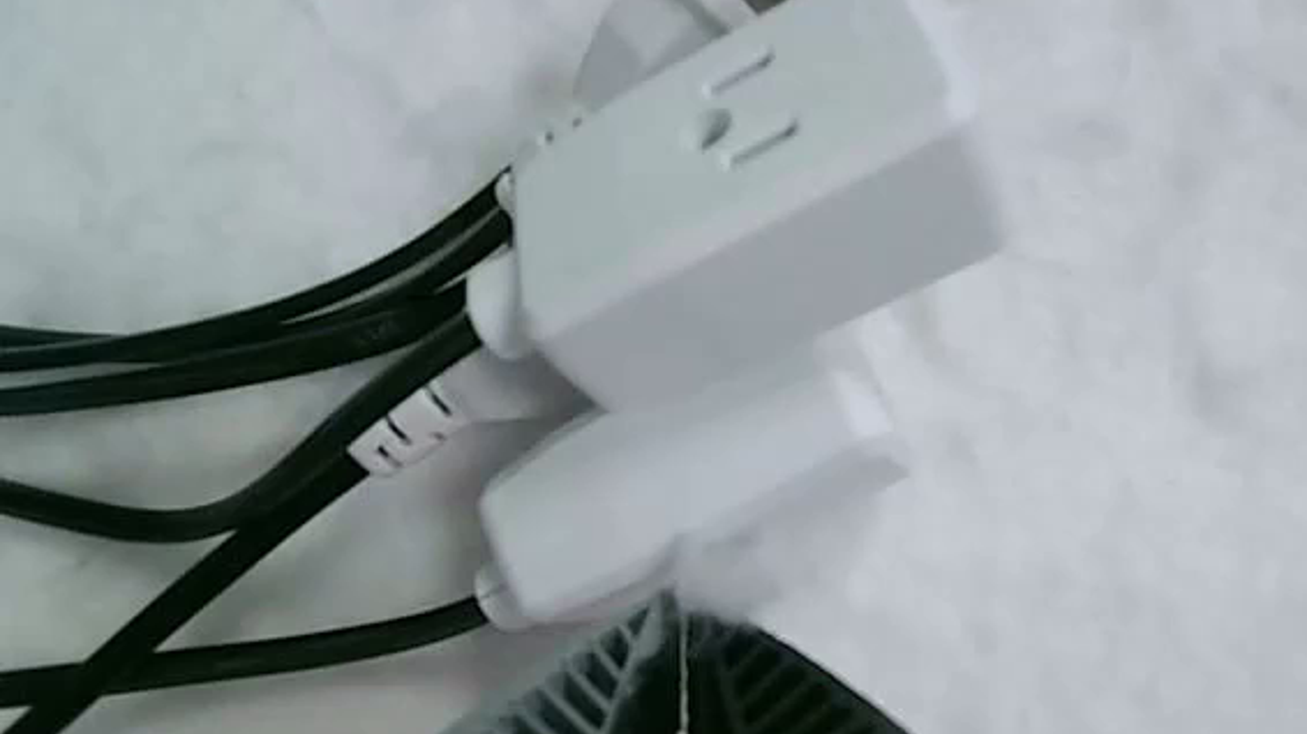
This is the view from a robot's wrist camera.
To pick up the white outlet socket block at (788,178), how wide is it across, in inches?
1.3 inches

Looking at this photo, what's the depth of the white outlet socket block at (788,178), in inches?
3.8 inches

